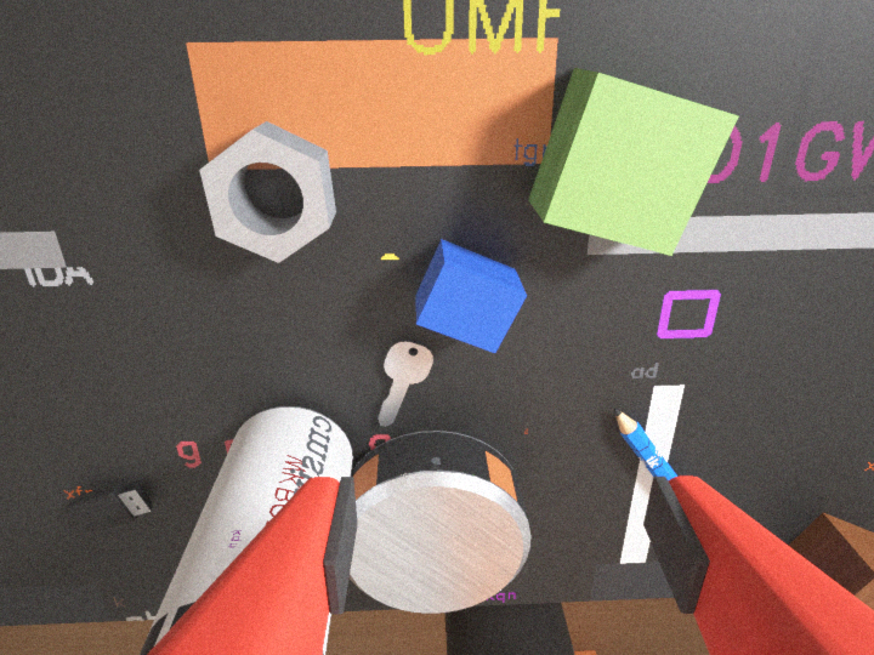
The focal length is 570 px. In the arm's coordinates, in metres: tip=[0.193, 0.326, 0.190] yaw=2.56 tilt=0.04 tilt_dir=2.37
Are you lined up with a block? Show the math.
Block: pixel (469, 296)
Going straight down, the gripper lands at: (459, 282)
Gap right in the picture ≈ 0.003 m
Gap up in the picture ≈ -0.005 m
Picture right, in the arm's axes = (cos(yaw), sin(yaw)) = (cos(2.56), sin(2.56)) = (-0.836, 0.549)
Picture up, in the arm's axes = (-sin(yaw), cos(yaw)) = (-0.549, -0.836)
Move = gap right × picture right + gap up × picture up = 0.003 × (-0.836, 0.549) + (-0.005) × (-0.549, -0.836) = (0.000, 0.006) m
Target = tip + move = (0.193, 0.326) + (0.000, 0.006) = (0.193, 0.332) m
Distance to move = √(0.000² + 0.006²) = 0.006 m
Lined up (within 0.02 m)? 0.006 < 0.02, so yes
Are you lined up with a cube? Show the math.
Cube: pixel (840, 554)
Going straight down, the gripper lands at: (459, 282)
Gap right in the picture ≈ 0.188 m
Gap up in the picture ≈ -0.147 m
Picture right, in the arm's axes = (cos(yaw), sin(yaw)) = (cos(2.56), sin(2.56)) = (-0.836, 0.549)
Picture up, in the arm's axes = (-sin(yaw), cos(yaw)) = (-0.549, -0.836)
Move = gap right × picture right + gap up × picture up = 0.188 × (-0.836, 0.549) + (-0.147) × (-0.549, -0.836) = (-0.076, 0.226) m
Target = tip + move = (0.193, 0.326) + (-0.076, 0.226) = (0.117, 0.552) m
Distance to move = √((-0.076)² + 0.226²) = 0.238 m
Lined up (within 0.02 m)? 0.238 ≥ 0.02, so no
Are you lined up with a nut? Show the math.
Nut: pixel (245, 216)
Going straight down, the gripper lands at: (459, 282)
Gap right in the picture ≈ -0.074 m
Gap up in the picture ≈ 0.022 m
Picture right, in the arm's axes = (cos(yaw), sin(yaw)) = (cos(2.56), sin(2.56)) = (-0.836, 0.549)
Picture up, in the arm's axes = (-sin(yaw), cos(yaw)) = (-0.549, -0.836)
Move = gap right × picture right + gap up × picture up = -0.074 × (-0.836, 0.549) + 0.022 × (-0.549, -0.836) = (0.050, -0.059) m
Target = tip + move = (0.193, 0.326) + (0.050, -0.059) = (0.243, 0.267) m
Distance to move = √(0.050² + (-0.059)²) = 0.077 m
Lined up (within 0.02 m)? 0.077 ≥ 0.02, so no
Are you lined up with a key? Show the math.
Key: pixel (403, 374)
Going straight down, the gripper lands at: (459, 282)
Gap right in the picture ≈ -0.021 m
Gap up in the picture ≈ -0.050 m
Picture right, in the arm's axes = (cos(yaw), sin(yaw)) = (cos(2.56), sin(2.56)) = (-0.836, 0.549)
Picture up, in the arm's axes = (-sin(yaw), cos(yaw)) = (-0.549, -0.836)
Move = gap right × picture right + gap up × picture up = -0.021 × (-0.836, 0.549) + (-0.050) × (-0.549, -0.836) = (0.045, 0.030) m
Target = tip + move = (0.193, 0.326) + (0.045, 0.030) = (0.238, 0.356) m
Distance to move = √(0.045² + 0.030²) = 0.054 m
Lined up (within 0.02 m)? 0.054 ≥ 0.02, so no
